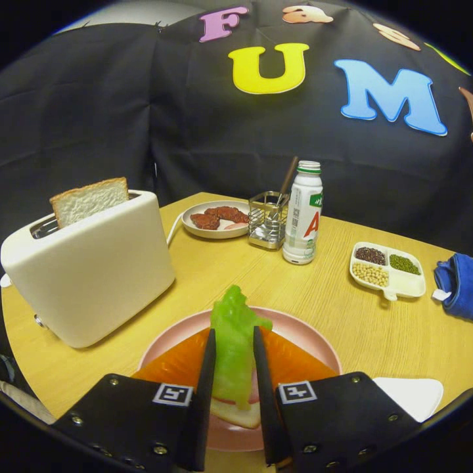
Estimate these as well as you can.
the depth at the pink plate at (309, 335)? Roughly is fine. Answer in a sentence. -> The distance from the camera to the pink plate at (309, 335) is 23 centimeters.
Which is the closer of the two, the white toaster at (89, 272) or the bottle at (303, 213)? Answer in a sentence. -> The nearer to the camera, of the white toaster at (89, 272) and the bottle at (303, 213), is the white toaster.
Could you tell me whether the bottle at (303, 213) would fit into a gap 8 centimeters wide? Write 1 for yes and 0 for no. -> 1
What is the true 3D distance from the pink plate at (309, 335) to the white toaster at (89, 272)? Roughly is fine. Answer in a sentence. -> The 3D distance between the pink plate at (309, 335) and the white toaster at (89, 272) comes to 27 centimeters.
